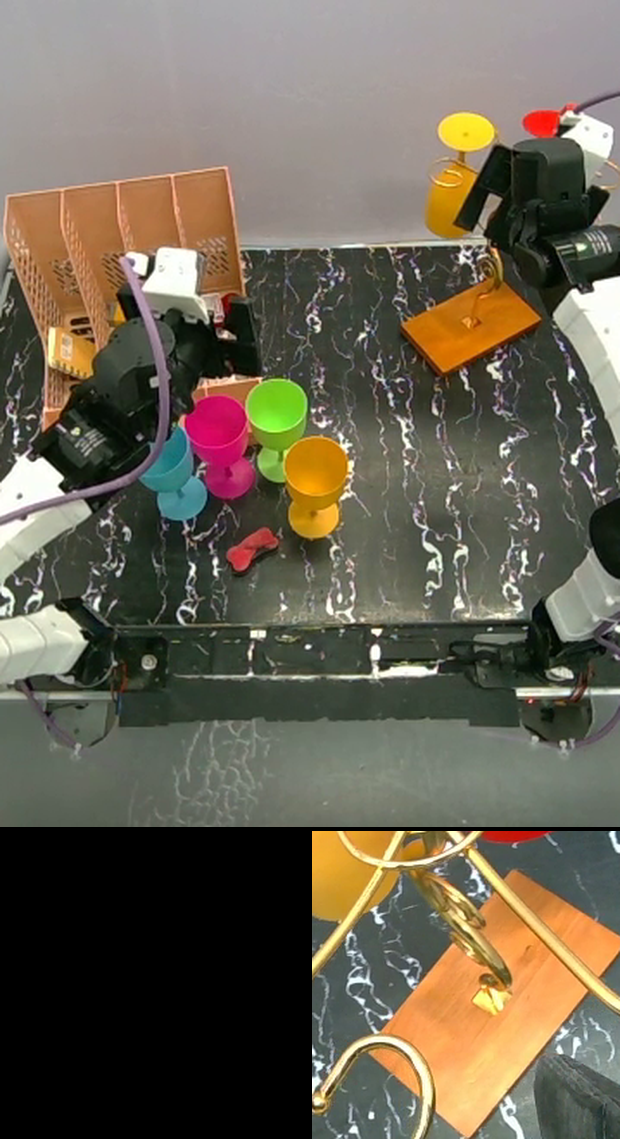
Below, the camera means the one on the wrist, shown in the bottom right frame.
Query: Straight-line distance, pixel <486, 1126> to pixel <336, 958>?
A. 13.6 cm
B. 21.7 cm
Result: B
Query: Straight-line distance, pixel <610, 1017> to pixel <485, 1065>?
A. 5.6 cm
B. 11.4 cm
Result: B
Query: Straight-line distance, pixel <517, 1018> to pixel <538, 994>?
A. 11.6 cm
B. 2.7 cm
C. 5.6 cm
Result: B
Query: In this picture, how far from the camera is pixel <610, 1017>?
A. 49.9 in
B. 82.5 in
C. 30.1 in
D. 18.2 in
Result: D
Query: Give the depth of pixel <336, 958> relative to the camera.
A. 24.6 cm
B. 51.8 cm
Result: B
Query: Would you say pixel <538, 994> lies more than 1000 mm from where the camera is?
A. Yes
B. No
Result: B
